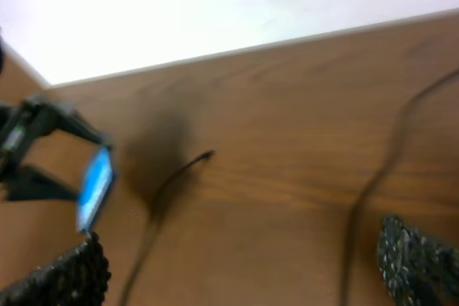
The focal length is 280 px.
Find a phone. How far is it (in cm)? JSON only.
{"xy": [94, 189], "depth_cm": 26.3}
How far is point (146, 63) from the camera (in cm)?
71.4
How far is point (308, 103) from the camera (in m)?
0.403
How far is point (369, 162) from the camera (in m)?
0.308
